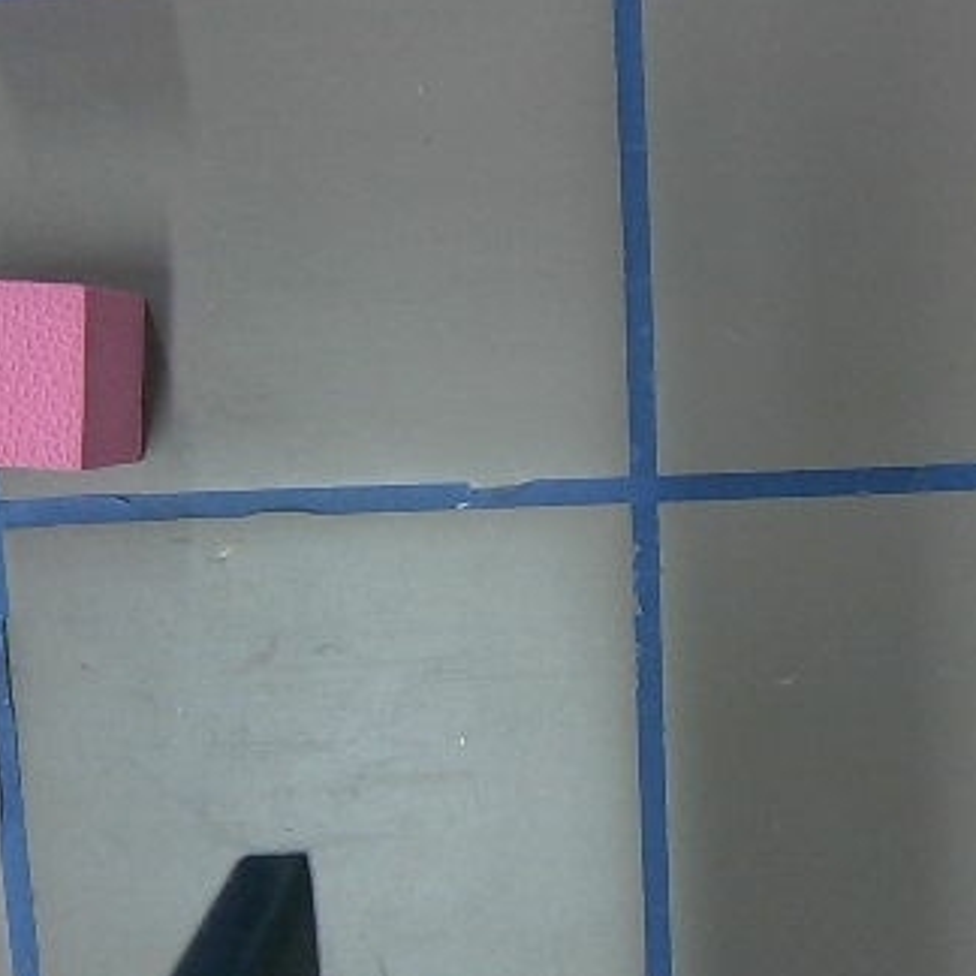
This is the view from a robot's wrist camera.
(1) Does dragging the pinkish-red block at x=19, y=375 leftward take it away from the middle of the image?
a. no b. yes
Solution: b. yes
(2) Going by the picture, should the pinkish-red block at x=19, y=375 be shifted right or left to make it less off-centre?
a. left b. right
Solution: b. right
